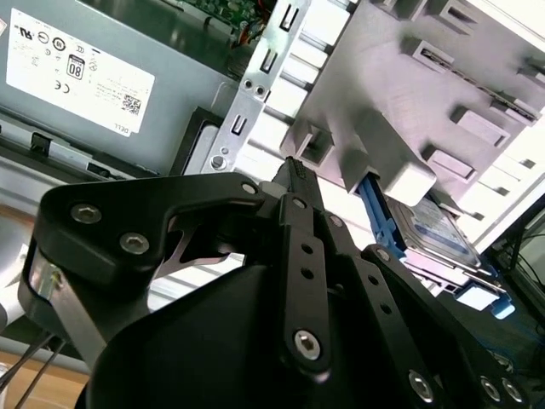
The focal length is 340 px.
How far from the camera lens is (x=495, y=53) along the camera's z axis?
0.313 m

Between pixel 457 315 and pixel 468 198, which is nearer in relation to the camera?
pixel 468 198

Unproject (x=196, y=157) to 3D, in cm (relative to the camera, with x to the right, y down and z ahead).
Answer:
(-4.5, -2.7, 20.0)

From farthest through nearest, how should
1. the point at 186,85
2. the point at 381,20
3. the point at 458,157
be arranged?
the point at 458,157, the point at 381,20, the point at 186,85

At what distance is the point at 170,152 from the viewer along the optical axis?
0.692 feet

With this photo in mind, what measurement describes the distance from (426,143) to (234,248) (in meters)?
0.315

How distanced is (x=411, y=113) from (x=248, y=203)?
0.967ft

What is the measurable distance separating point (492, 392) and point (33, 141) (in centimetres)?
24.3

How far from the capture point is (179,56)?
0.183m

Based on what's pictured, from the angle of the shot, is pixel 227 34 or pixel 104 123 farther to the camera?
pixel 227 34

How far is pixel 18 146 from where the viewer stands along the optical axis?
0.659 feet

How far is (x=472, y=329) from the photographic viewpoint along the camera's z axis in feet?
5.628

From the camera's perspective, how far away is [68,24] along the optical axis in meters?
0.176

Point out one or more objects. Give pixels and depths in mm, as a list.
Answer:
- disk [434,225]: 306 mm

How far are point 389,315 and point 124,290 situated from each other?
6.2cm

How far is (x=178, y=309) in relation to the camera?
68mm

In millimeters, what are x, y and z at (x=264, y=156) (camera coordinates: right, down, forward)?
(-8, -52, 381)

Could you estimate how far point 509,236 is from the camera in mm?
1305
